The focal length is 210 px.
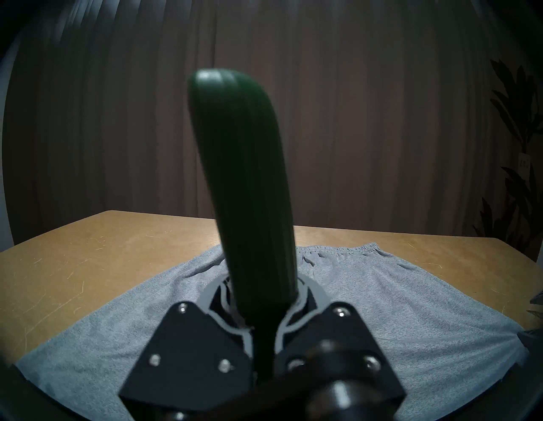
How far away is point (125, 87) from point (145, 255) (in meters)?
1.301

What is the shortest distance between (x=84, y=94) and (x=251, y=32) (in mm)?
1211

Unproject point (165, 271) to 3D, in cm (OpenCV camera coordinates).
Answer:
(-15.5, 9.4, 30.2)

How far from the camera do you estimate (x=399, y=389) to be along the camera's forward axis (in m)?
0.044

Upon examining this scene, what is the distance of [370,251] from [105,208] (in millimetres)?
1650

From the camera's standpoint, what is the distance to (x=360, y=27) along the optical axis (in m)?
0.890

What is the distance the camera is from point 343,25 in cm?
90.6

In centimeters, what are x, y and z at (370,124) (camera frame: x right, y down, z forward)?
(52.5, -43.1, 99.9)

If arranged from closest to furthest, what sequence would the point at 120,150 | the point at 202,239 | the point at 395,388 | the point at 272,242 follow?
the point at 395,388, the point at 272,242, the point at 202,239, the point at 120,150

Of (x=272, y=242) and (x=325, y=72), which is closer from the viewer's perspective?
(x=272, y=242)

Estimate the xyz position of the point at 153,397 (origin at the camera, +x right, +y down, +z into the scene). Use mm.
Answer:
(-29, 48, 42)

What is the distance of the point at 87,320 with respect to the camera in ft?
0.617

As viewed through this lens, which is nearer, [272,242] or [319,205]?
[272,242]

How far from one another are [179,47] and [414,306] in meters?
1.462

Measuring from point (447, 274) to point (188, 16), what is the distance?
62.23 inches

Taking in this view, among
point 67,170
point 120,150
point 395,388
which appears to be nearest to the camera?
point 395,388

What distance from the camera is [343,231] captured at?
502 millimetres

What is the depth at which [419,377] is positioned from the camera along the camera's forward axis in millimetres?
140

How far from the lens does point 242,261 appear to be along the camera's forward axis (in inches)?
3.00

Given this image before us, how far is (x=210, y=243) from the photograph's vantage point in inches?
16.39

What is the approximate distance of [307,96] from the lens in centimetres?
102.9

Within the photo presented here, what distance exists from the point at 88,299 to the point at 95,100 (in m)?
1.554

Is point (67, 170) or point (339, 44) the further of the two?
point (67, 170)
